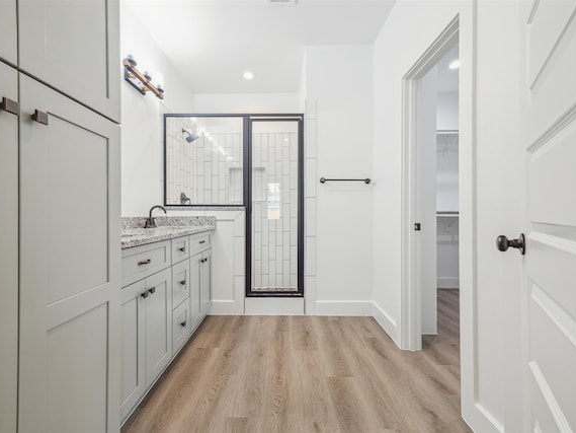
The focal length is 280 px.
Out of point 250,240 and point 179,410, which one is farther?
point 250,240

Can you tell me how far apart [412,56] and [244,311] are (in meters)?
2.54

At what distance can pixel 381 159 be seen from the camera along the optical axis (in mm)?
2535

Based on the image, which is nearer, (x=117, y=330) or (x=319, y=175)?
(x=117, y=330)

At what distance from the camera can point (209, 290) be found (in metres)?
2.62

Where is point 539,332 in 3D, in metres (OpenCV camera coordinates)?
(0.58, 0.27, 0.67)

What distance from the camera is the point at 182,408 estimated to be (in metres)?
1.38

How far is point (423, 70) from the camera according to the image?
1927mm

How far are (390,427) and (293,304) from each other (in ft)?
4.98

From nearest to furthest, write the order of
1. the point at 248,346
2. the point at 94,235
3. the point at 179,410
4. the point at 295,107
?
the point at 94,235, the point at 179,410, the point at 248,346, the point at 295,107

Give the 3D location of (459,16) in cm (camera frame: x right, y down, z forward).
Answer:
(83, -97, 139)

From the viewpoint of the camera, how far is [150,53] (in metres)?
2.57

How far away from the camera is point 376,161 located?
8.75 ft

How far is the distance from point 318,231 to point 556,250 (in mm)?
2174

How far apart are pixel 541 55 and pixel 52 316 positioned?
134 centimetres

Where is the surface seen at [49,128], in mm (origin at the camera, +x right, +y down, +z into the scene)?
(-607, -224, 686)

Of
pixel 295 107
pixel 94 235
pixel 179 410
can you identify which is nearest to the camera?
pixel 94 235

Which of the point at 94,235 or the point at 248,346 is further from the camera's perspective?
the point at 248,346

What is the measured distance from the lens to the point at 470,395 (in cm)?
130

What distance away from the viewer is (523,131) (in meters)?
0.77

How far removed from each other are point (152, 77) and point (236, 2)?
1.04 metres

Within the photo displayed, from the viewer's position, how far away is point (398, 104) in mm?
2170

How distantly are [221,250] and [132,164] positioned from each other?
3.63 ft
